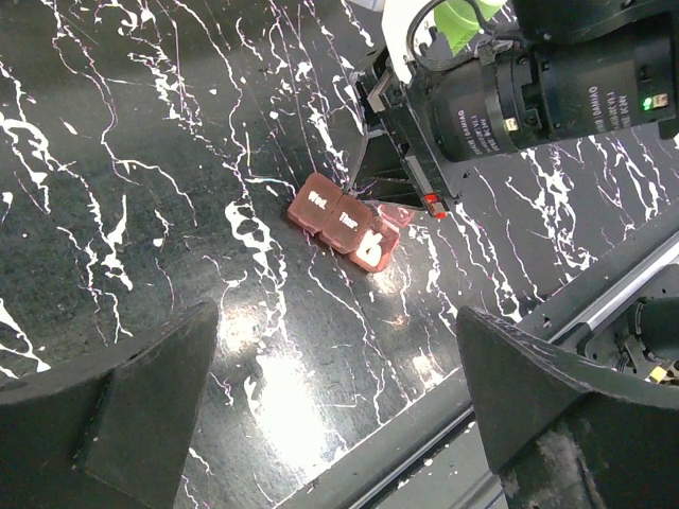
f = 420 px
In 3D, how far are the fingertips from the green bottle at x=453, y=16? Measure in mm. 272
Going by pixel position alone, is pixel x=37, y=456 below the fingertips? yes
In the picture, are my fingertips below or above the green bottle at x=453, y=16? below
